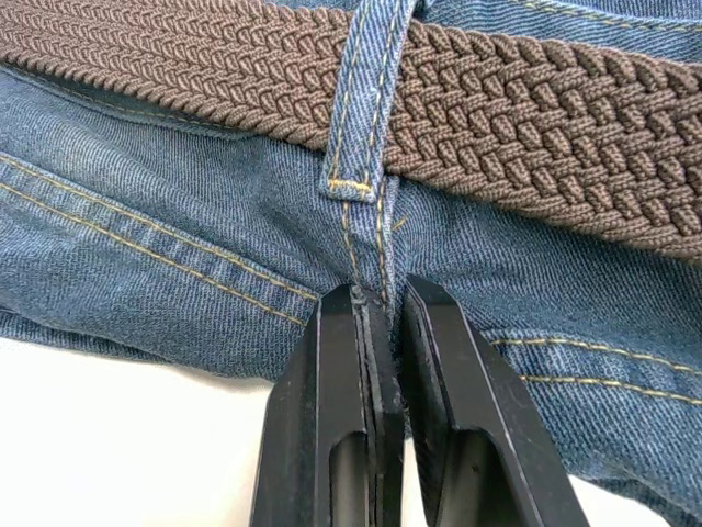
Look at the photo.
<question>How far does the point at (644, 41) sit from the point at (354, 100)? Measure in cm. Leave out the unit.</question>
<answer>6.4</answer>
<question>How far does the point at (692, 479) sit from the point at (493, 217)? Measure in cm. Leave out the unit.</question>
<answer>6.0</answer>
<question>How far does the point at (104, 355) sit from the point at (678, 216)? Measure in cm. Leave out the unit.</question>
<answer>14.1</answer>
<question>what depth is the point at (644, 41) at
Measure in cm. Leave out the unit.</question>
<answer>9.1</answer>
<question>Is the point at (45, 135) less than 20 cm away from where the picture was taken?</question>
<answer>Yes.</answer>
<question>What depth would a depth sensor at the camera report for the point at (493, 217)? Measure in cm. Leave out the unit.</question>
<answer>9.6</answer>
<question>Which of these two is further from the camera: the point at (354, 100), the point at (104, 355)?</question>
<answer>point at (104, 355)</answer>
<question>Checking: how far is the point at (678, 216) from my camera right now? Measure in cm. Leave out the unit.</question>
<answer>7.9</answer>
